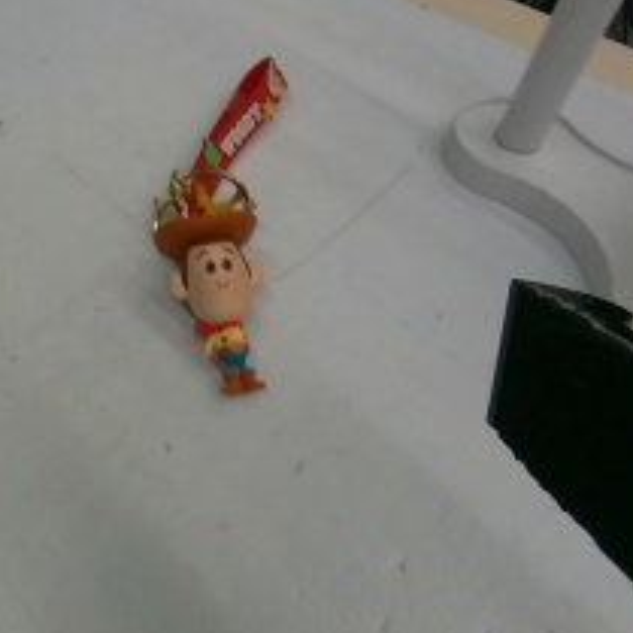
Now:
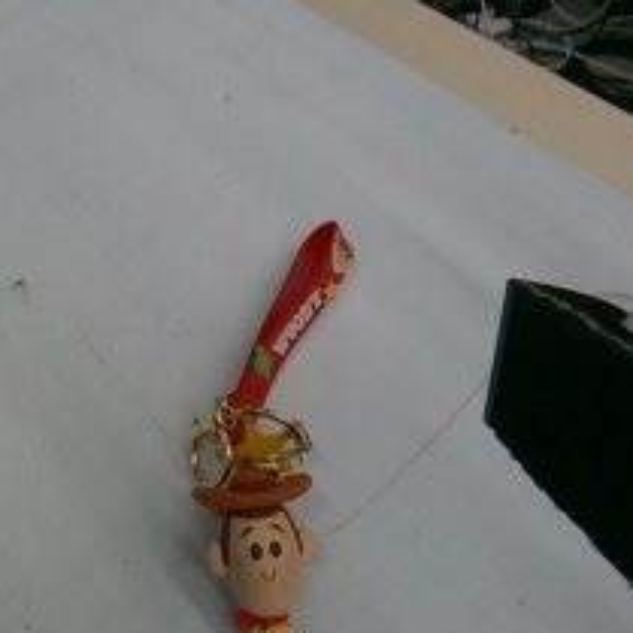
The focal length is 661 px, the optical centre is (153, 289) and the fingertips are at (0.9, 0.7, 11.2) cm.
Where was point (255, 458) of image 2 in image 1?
[209, 211]
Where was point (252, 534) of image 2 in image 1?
[207, 255]
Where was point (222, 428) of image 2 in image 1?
[179, 195]
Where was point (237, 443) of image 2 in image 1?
[193, 206]
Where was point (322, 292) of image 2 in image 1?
[262, 107]
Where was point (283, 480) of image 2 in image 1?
[232, 213]
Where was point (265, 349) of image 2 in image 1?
[214, 145]
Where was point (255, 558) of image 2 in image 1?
[210, 272]
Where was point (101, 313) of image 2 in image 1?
[70, 139]
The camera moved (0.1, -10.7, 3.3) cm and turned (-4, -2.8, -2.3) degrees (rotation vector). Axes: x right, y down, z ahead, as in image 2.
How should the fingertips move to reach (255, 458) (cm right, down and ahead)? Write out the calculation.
Same point in image 1: (209, 211)
Lens distortion: small
With the camera's turn undone = (209, 211) rotated by (4, 2.8, 2.3) degrees = (247, 166)
Disparity in y = 166 - 458 = -292 px
Pixels from centre = 166 - 289 = -123 px
Depth = (focal length · move down - pixels from centre · move ahead) / disparity = (661 · (-10.7) - (-123) · 3.3) / (-292) = (-7072.7 - (-405.9)) / (-292) = -6666.8 / (-292) = 22.8 cm
Right of the camera = (x - centre x) · depth / focal length = (255 - 153) · 22.8 / 661 = 3.5 cm
Down from the camera = (y - centre y) · depth / focal length = (458 - 289) · 22.8 / 661 = 5.8 cm
From the fingertips = (right, down, depth) - fingertips = (3.5, 5.8, 22.8) - (0.9, 0.7, 11.2) = (2.6, 5.1, 11.6) cm
Between the fingers? no
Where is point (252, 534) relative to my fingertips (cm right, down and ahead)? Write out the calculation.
Same point in image 1: (207, 255)
Lens distortion: small
With the camera's turn undone = (207, 255) rotated by (4, 2.8, 2.3) degrees = (242, 211)
Disparity in y = 211 - 534 = -323 px
Pixels from centre = 211 - 289 = -78 px
Depth = (focal length · move down - pixels from centre · move ahead) / disparity = (661 · (-10.7) - (-78) · 3.3) / (-323) = (-7072.7 - (-257.4)) / (-323) = -6815.3 / (-323) = 21.1 cm
Right of the camera = (x - centre x) · depth / focal length = (252 - 153) · 21.1 / 661 = 3.2 cm
Down from the camera = (y - centre y) · depth / focal length = (534 - 289) · 21.1 / 661 = 7.8 cm
From the fingertips = (right, down, depth) - fingertips = (3.2, 7.8, 21.1) - (0.9, 0.7, 11.2) = (2.3, 7.1, 9.9) cm
Between the fingers? no
